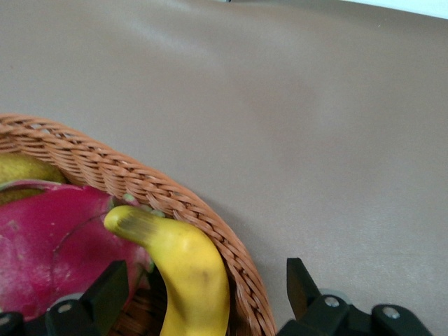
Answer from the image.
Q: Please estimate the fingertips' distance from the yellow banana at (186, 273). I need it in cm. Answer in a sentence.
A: Measured at the fingertips, my distance to the yellow banana at (186, 273) is 1.3 centimetres.
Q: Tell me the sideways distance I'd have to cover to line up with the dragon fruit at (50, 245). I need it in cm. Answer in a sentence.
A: I need to move sideways to line up with the dragon fruit at (50, 245), and the move is 8.7 centimetres to the left.
